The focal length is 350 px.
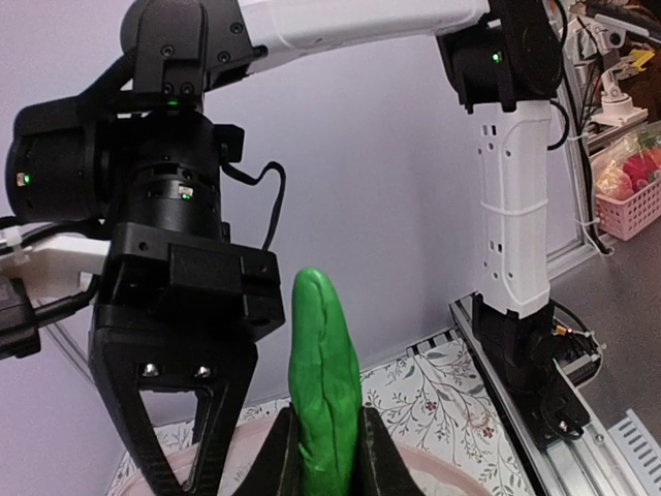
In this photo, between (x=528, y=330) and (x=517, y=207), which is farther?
(x=528, y=330)

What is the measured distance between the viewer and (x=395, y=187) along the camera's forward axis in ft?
1.63

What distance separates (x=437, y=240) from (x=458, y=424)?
0.28 meters

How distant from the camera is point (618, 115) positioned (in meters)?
0.78

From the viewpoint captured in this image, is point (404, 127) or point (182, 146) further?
point (404, 127)

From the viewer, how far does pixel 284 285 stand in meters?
0.55

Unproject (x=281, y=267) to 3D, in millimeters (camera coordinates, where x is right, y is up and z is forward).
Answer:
(-71, -36, 537)

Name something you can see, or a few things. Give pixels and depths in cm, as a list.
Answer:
- green cucumber [324,377]: 8.1 cm

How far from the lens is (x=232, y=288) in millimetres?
116

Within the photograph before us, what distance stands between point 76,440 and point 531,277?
0.80 m

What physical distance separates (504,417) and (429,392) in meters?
0.12

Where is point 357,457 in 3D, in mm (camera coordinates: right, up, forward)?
(7, -47, 67)

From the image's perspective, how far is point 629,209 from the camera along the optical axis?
17.14 inches

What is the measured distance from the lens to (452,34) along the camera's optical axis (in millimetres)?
244

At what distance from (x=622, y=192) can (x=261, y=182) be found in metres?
0.59

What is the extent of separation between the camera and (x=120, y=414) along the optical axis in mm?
98

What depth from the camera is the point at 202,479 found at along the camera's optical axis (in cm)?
10.6

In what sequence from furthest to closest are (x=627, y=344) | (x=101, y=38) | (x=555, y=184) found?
(x=555, y=184), (x=101, y=38), (x=627, y=344)
